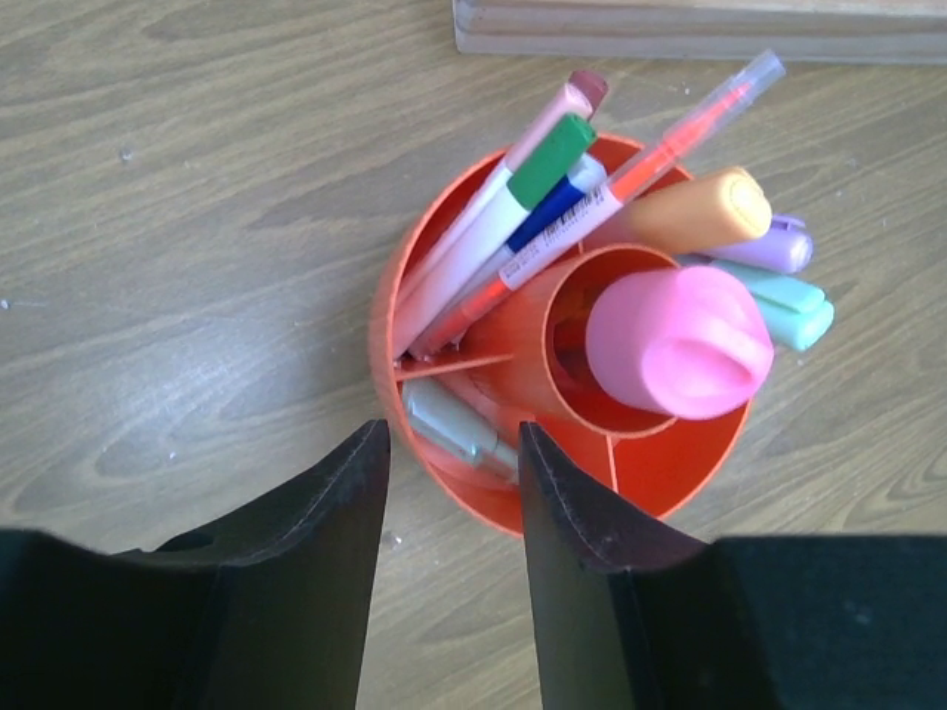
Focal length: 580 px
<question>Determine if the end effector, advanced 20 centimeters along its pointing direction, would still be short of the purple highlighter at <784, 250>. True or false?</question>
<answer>False.</answer>
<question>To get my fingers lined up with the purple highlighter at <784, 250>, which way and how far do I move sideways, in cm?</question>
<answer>right: 11.0</answer>
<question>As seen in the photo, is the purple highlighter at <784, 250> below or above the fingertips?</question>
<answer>Above.</answer>
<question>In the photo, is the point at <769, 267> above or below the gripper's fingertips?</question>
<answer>Above.</answer>
